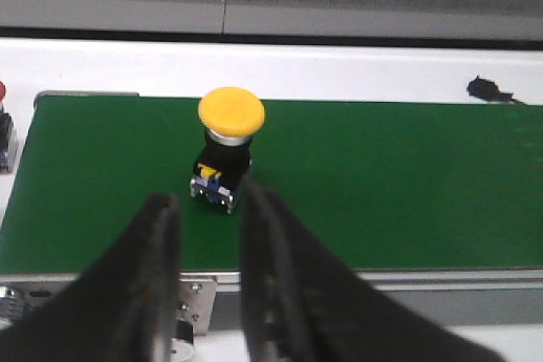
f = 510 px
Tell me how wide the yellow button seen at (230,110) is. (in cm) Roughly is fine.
Approx. 4 centimeters.
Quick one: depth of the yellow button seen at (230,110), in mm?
Approx. 301 millimeters.
